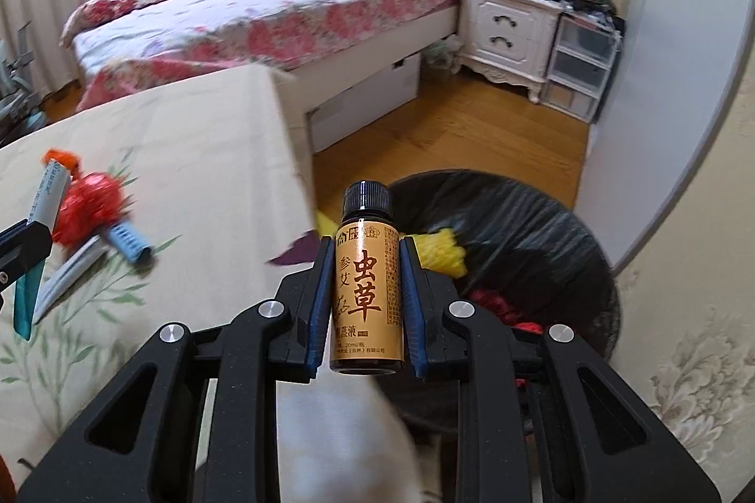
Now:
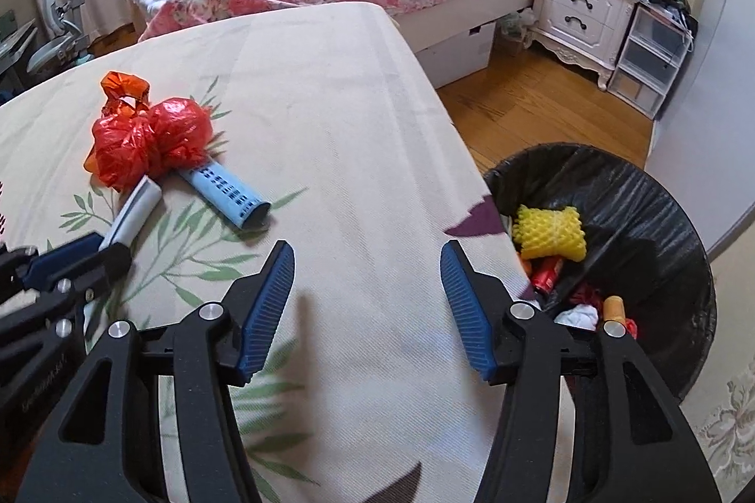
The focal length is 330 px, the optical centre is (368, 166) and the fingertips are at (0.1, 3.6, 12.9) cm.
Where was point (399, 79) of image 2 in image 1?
[262, 139]
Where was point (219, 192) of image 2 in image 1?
[122, 241]
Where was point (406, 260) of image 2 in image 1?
[240, 284]
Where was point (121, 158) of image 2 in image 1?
[61, 221]
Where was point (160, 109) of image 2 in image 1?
[85, 182]
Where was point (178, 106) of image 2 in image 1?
[97, 179]
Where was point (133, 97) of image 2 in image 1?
[68, 170]
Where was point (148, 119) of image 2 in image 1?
[78, 189]
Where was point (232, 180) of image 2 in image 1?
[132, 232]
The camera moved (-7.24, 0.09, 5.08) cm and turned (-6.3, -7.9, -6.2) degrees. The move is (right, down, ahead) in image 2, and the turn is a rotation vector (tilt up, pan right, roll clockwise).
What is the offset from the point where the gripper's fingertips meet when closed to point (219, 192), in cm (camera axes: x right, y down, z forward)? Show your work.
In image 1: (122, 241)
Lens distortion: too large to triangulate
Estimated depth ≈ 15.2 cm
Right of the camera ≈ -7.4 cm
Down from the camera ≈ 1.3 cm
Offset = (right, down, depth) − fingertips = (-7.4, 1.3, 15.2) − (0.1, 3.6, 12.9) = (-7.5, -2.3, 2.3) cm
Between the fingers? no
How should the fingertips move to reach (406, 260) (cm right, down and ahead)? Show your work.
In image 1: (240, 284)
Lens distortion: too large to triangulate
Estimated depth ≈ 13.8 cm
Right of the camera ≈ 1.6 cm
Down from the camera ≈ 4.1 cm
Offset = (right, down, depth) − fingertips = (1.6, 4.1, 13.8) − (0.1, 3.6, 12.9) = (1.5, 0.5, 0.9) cm
Between the fingers? maybe
